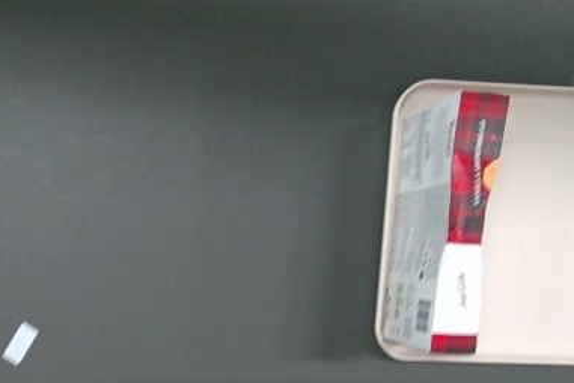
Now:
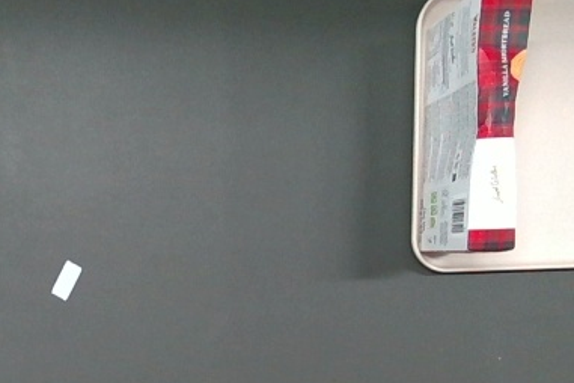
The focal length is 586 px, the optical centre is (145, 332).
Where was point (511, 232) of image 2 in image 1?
[473, 339]
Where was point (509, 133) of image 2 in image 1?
[478, 240]
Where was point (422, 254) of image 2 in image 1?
[384, 341]
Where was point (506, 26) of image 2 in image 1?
[481, 135]
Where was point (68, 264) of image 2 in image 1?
[24, 326]
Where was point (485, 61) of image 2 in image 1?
[459, 167]
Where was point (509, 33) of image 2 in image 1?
[484, 142]
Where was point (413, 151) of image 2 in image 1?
[382, 237]
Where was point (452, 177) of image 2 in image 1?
[420, 274]
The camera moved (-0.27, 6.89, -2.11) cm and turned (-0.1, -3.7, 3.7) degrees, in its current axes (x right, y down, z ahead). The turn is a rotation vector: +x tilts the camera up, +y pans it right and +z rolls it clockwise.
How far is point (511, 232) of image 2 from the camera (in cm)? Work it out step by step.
In image 1: (473, 339)
Lens distortion: small
Corrected for the turn = (473, 339) rotated by (0.1, 3.7, -3.7) degrees = (524, 315)
Disparity in y = 315 - 232 = 83 px
Pixels from centre = 315 - 332 = -17 px
Depth = (focal length · move down - pixels from centre · move ahead) / disparity = (586 · 6.89 - (-17) · (-2.11)) / 83 = (4037.54 - 35.87) / 83 = 4001.67 / 83 = 48.2 cm
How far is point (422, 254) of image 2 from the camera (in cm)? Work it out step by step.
In image 1: (384, 341)
Lens distortion: small
Corrected for the turn = (384, 341) rotated by (0.1, 3.7, -3.7) degrees = (429, 323)
Disparity in y = 323 - 254 = 69 px
Pixels from centre = 323 - 332 = -9 px
Depth = (focal length · move down - pixels from centre · move ahead) / disparity = (586 · 6.89 - (-9) · (-2.11)) / 69 = (4037.54 - 18.99) / 69 = 4018.55 / 69 = 58.2 cm
